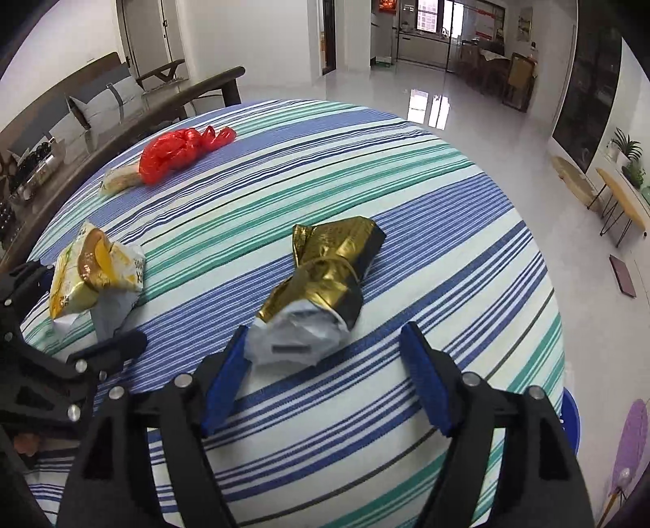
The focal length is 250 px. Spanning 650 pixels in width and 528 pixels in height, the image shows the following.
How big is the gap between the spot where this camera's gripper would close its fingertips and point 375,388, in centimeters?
3.9

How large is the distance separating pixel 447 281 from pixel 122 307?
199 millimetres

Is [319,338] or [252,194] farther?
[252,194]

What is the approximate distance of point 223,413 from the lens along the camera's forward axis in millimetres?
75

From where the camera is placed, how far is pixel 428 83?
2350 mm

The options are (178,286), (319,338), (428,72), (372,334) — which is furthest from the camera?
(428,72)

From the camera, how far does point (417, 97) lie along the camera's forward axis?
1.859 m

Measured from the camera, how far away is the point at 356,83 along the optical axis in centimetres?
208.4

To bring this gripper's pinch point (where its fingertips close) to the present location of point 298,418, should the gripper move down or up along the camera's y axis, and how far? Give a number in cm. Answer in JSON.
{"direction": "down", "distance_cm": 2.9}

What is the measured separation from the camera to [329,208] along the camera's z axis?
17.6 cm

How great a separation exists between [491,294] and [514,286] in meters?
0.023

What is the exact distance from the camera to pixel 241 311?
12.9 cm

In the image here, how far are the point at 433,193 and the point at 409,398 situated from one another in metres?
0.157

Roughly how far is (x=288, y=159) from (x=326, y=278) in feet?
0.541

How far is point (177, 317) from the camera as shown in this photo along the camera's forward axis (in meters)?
0.126

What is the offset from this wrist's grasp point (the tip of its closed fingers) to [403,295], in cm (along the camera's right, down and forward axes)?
(4.3, -2.3, 0.2)

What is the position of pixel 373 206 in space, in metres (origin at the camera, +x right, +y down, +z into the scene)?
(0.036, -0.046, 0.175)

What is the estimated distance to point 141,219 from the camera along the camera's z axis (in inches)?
7.20

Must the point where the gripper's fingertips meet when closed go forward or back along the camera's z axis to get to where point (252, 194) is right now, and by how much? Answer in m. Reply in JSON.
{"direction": "forward", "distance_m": 0.061}

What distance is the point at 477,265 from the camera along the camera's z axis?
0.462 ft

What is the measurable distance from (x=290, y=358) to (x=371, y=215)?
0.113 m

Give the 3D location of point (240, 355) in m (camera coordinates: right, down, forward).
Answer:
(-0.036, 0.037, 0.099)

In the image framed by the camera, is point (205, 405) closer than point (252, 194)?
Yes

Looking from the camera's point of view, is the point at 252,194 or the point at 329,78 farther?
the point at 329,78

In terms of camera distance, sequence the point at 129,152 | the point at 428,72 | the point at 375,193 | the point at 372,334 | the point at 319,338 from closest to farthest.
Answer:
the point at 319,338, the point at 372,334, the point at 375,193, the point at 129,152, the point at 428,72

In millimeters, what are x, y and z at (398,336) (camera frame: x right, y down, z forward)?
(37, 33, 117)

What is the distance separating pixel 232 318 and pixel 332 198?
0.370ft
